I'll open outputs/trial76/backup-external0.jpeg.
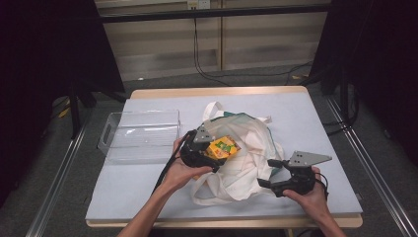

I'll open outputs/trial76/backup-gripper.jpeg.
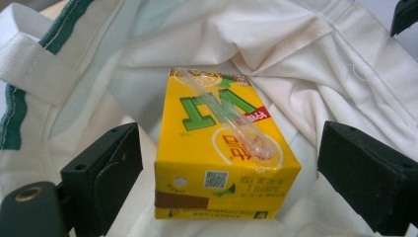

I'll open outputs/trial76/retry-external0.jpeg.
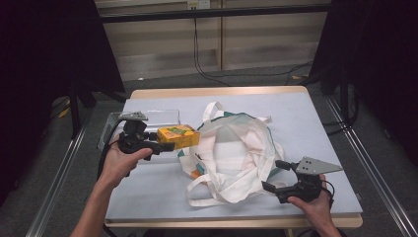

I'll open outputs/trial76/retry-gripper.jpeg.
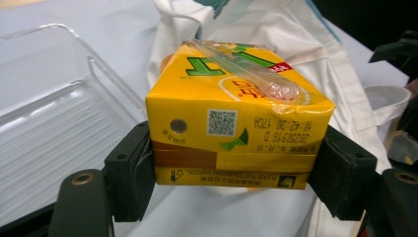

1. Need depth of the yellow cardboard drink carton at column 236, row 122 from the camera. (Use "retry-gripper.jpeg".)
7.2 centimeters
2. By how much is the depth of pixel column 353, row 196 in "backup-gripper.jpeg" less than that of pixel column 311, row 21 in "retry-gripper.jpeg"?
24.3 centimeters
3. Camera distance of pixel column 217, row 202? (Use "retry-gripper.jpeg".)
22.6 centimeters
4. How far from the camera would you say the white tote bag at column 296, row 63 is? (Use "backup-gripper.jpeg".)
19.0 centimeters
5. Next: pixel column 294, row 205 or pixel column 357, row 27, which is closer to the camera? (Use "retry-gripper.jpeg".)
pixel column 294, row 205
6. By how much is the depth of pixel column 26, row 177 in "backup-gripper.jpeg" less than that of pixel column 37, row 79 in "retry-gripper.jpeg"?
13.9 centimeters
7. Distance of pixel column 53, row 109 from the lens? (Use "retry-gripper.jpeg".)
22.8 centimeters
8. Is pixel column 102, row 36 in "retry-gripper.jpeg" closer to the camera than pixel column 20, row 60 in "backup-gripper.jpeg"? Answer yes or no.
no
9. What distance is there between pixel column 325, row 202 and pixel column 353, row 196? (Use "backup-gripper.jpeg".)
6.5 centimeters
